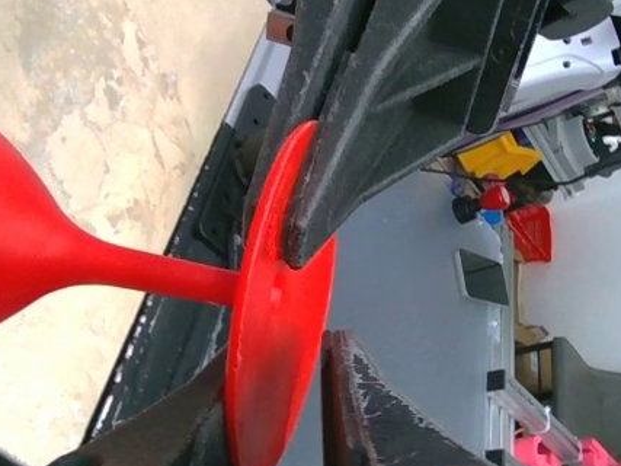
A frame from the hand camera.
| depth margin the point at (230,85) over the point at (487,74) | 44.7 centimeters |
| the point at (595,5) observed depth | 26.4 centimeters |
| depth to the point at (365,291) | 67.9 centimeters |
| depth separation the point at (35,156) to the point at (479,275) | 47.8 centimeters |
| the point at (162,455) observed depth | 7.7 centimeters |
